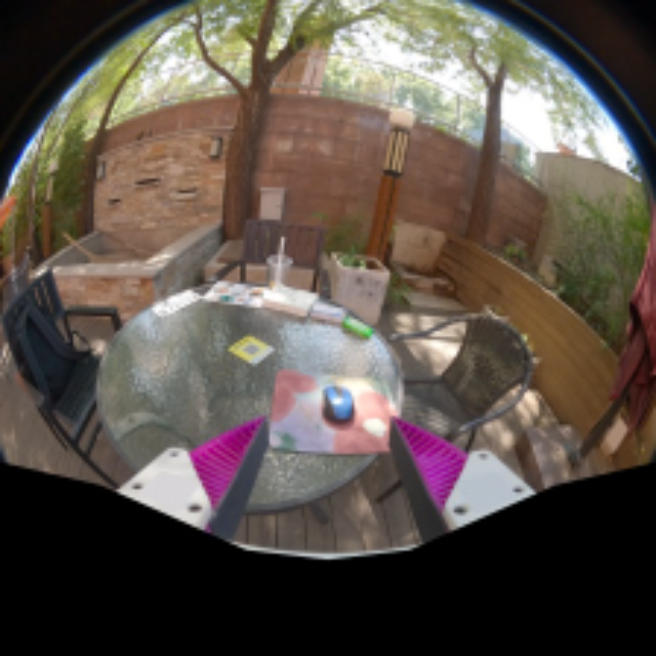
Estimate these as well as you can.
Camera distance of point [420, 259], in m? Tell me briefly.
Roughly 3.723 metres from the viewpoint.

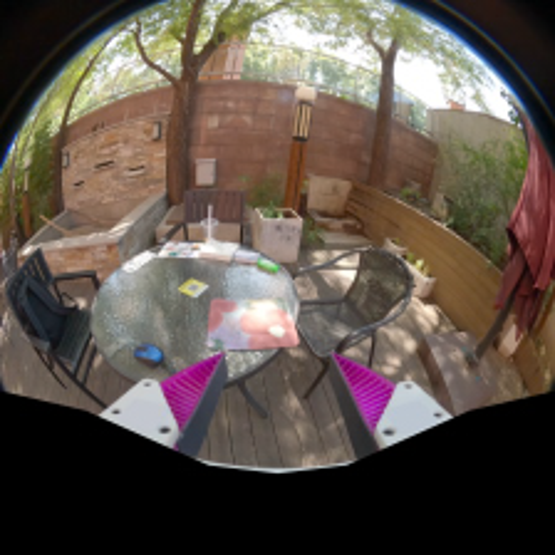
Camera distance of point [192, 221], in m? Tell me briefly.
Roughly 1.562 metres from the viewpoint.

